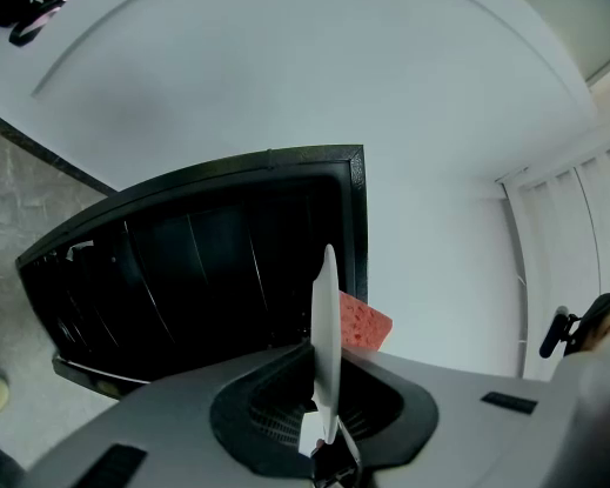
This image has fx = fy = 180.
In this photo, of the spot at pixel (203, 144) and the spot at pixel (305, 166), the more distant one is the spot at pixel (203, 144).
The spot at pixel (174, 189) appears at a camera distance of 7.3 inches.
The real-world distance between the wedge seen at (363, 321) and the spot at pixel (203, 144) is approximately 29.7 inches.
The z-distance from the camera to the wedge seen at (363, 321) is 5.2 inches.
